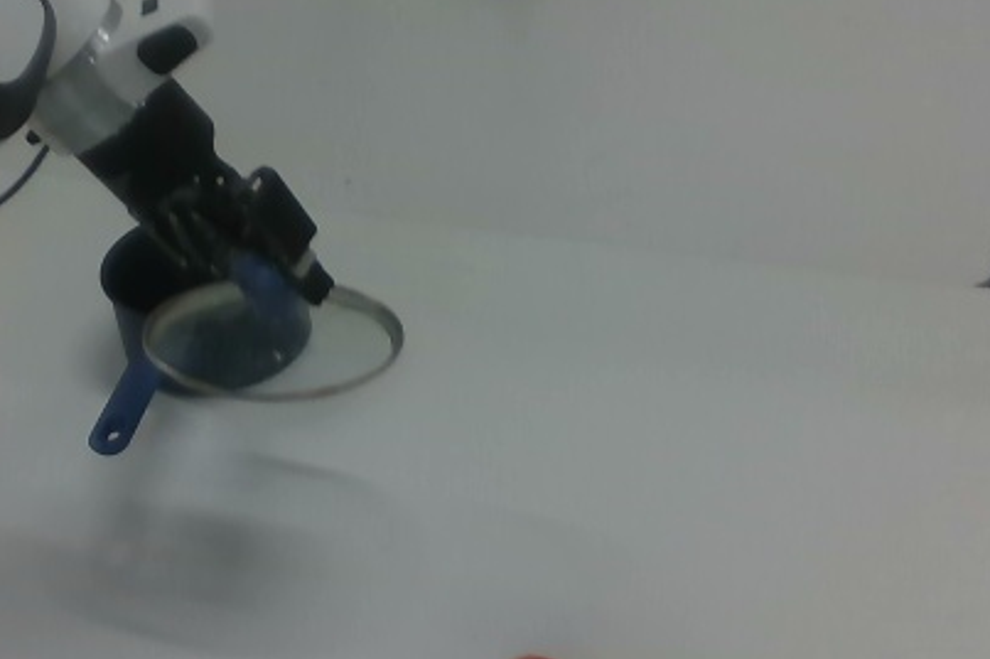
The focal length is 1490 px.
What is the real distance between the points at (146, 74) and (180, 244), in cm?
16.6
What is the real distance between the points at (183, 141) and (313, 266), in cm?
11.8
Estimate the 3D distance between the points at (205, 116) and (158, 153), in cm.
4.4
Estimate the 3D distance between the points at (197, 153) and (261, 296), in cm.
14.3
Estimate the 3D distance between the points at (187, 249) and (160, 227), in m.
0.023
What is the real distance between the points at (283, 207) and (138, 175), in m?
0.087
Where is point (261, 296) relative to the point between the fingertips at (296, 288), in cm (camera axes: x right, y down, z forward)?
-2.3, 0.5, 1.8
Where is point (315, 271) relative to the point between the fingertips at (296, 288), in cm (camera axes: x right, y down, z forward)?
1.2, -1.1, -4.2
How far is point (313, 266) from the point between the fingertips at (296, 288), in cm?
4.6
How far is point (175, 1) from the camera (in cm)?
83.0
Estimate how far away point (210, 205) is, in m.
0.895
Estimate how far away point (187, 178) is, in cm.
87.2
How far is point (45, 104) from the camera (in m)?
0.830
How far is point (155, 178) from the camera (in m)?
0.867
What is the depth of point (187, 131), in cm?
86.9
